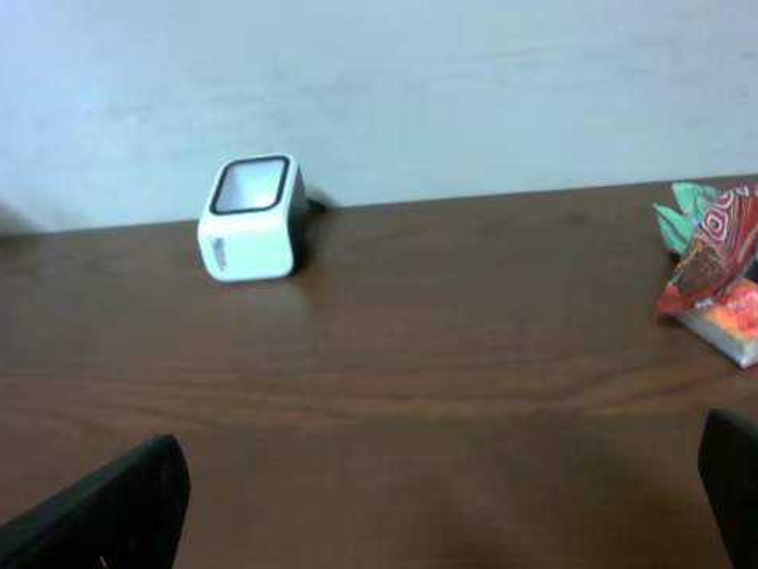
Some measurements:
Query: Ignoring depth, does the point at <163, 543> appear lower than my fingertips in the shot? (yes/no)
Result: yes
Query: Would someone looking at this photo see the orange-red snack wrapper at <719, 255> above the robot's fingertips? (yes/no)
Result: yes
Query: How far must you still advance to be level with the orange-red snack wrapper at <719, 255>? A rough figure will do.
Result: 10 in
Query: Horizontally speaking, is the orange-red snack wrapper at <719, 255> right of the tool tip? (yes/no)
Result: yes
